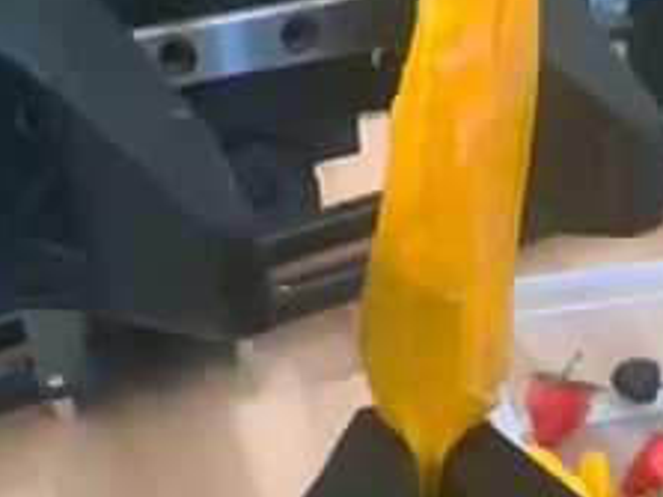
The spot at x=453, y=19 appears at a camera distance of 0.092 metres.
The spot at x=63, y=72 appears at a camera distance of 0.114 metres.
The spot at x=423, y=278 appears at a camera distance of 0.095 metres.
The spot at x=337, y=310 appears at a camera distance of 0.591 metres.
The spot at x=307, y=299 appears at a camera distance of 0.588 metres.
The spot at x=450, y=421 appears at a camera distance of 0.095 metres.
